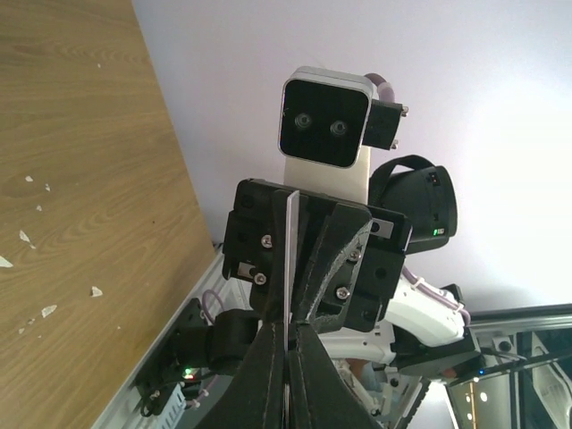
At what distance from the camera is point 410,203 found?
25.9 centimetres

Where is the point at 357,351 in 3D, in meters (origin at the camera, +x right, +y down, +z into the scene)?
(0.100, 0.184, 0.481)

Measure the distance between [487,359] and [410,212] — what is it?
1.989 feet

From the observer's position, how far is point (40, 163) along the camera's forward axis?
0.378m

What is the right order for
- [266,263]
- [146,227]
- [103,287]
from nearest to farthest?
[266,263], [103,287], [146,227]

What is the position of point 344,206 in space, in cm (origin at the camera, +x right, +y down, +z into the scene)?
(2.9, -0.6, 17.3)

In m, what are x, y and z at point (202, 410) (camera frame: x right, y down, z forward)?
(-0.143, 0.335, 0.606)

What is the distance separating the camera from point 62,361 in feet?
1.196

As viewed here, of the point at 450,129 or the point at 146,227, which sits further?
the point at 450,129

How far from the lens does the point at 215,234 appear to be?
810mm

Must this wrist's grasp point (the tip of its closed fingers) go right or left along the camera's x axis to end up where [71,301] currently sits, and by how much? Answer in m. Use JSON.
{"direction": "left", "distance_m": 0.239}

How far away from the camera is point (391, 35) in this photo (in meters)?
0.613

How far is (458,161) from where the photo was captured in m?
0.675

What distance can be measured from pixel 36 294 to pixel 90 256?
0.083m

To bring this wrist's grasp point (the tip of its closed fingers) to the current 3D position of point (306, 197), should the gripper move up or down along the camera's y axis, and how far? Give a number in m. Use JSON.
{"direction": "up", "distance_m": 0.045}

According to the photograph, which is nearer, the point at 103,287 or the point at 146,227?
the point at 103,287

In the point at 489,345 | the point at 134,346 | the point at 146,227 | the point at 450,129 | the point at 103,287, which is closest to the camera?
the point at 103,287

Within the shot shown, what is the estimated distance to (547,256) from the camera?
721 millimetres

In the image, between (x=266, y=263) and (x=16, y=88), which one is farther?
(x=16, y=88)

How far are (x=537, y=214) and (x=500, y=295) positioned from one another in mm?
200

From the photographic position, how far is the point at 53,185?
390mm

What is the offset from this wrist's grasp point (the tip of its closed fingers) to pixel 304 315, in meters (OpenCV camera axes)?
(0.006, 0.000, 0.026)

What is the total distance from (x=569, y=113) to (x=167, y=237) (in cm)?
73.4

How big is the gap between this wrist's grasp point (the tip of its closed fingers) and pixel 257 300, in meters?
0.083

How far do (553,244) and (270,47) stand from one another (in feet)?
2.260

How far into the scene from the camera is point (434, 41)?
1.986ft

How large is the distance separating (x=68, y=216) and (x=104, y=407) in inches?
8.94
